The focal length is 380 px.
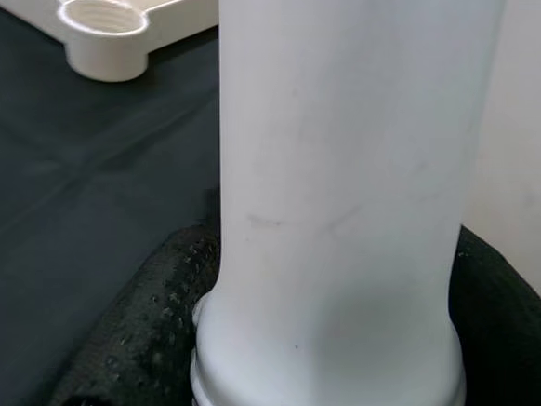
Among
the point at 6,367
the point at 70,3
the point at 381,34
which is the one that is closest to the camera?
the point at 381,34

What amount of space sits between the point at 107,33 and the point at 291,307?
228 millimetres

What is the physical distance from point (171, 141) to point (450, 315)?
0.191 metres

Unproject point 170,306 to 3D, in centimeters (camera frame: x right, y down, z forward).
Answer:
(-1.7, 1.7, 6.3)

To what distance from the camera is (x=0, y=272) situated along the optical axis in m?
0.156

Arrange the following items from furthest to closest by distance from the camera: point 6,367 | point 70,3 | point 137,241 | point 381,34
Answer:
point 70,3
point 137,241
point 6,367
point 381,34

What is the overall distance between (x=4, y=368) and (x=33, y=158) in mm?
106

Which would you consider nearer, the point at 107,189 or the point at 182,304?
the point at 182,304

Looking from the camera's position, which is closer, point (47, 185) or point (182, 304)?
point (182, 304)

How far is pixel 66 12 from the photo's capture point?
0.231 meters

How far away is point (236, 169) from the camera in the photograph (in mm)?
59

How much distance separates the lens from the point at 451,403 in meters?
0.060

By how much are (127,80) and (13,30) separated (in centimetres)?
8.9

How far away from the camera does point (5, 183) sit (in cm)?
18.3

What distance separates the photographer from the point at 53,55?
254mm

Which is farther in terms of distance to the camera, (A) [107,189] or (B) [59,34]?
(B) [59,34]

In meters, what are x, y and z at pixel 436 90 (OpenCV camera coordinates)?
(0.024, -0.016, 0.054)

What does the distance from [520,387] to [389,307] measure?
23 mm

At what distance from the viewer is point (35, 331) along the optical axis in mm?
143

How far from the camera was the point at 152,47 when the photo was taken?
274 mm

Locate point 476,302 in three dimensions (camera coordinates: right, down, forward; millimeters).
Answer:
(36, 17, 64)

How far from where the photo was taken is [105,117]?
0.743 ft
